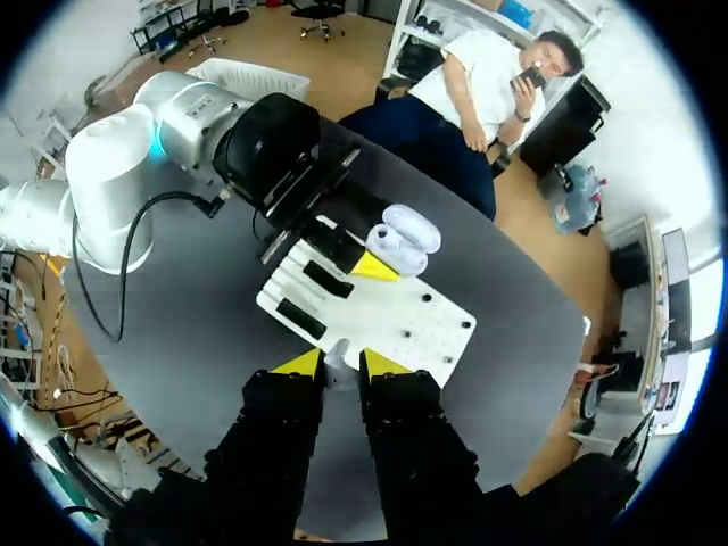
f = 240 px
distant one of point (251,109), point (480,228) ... point (480,228)
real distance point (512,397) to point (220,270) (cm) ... 54
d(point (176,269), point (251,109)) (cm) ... 30
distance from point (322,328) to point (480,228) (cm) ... 32
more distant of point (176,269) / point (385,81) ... point (385,81)
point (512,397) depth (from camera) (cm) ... 32
